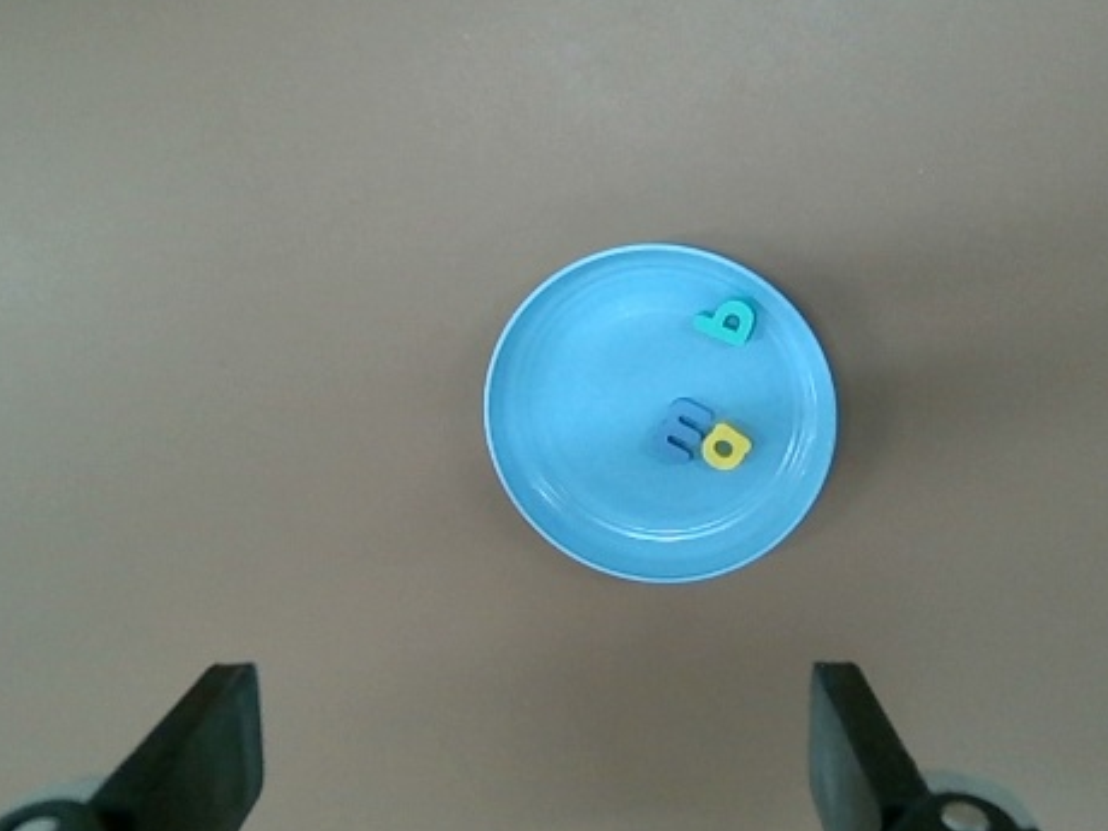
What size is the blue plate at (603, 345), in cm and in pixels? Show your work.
Real span ≈ 19.5 cm
Opposite edges: (485, 414), (834, 414)
Apparent span = 834 - 485 = 349 px
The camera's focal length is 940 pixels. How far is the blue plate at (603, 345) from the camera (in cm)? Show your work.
Distance from the camera = focal length * real span / apparent span = 940 * 19.5 / 349 = 52.5 cm
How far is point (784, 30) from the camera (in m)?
0.49
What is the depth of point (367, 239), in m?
0.55
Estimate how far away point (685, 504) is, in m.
0.55
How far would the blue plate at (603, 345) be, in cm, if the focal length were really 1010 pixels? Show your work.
Distance from the camera = focal length * real span / apparent span = 1010 * 19.5 / 349 = 56.4 cm
